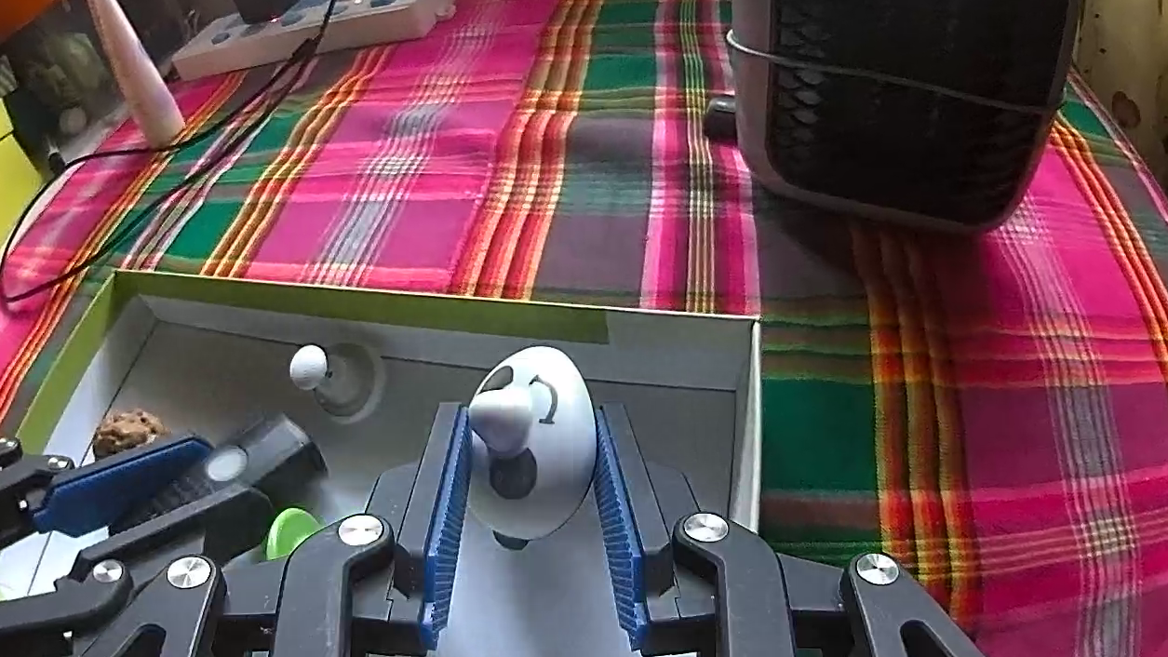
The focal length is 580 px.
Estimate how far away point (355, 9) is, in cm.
35.6
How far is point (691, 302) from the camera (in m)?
0.178
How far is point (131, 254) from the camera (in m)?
0.264
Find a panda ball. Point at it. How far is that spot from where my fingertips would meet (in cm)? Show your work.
Where the fingertips would meet: pixel (528, 435), depth: about 12.9 cm
Panda ball: pixel (530, 414), depth: about 11.2 cm
Forward = object depth - fingertip depth = 11.2 - 12.9 = -1.7 cm
Right of the fingertips: about 0.0 cm
Down from the fingertips: about -0.9 cm
Total distance = sqrt(forward^2 + right^2 + down^2) = sqrt((-1.7)^2 + 0.0^2 + (-0.9)^2) = 1.9 cm
